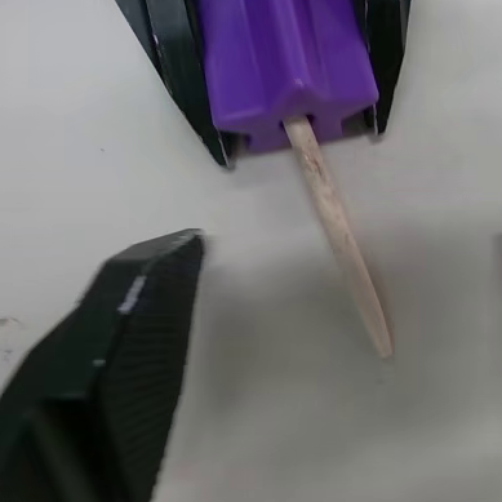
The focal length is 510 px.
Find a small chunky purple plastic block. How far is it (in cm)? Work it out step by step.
Location: (284, 56)
Edge pixels: (205, 58), (359, 33)
Span in the image = √((359 − 205)² + (58 − 33)²) = 156 px
Real span ≈ 3.0 cm
Distance = focal length × real span ÷ span in the image = 510 × 3.0 ÷ 156 = 9.8 cm
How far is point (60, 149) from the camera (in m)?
0.112
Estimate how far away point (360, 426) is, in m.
0.100
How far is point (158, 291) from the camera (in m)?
0.076
